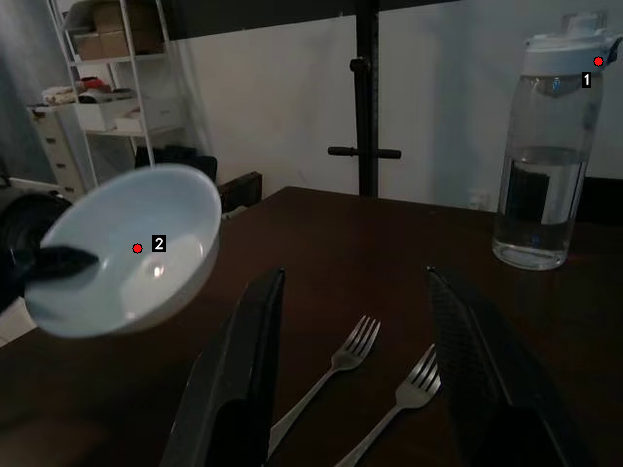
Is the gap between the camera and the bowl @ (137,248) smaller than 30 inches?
yes
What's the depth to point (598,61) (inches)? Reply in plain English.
Looking through the camera, point (598,61) is about 11.5 inches away.
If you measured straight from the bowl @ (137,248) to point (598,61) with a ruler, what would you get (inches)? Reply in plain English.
The distance of the bowl @ (137,248) from point (598,61) is about 15.4 inches.
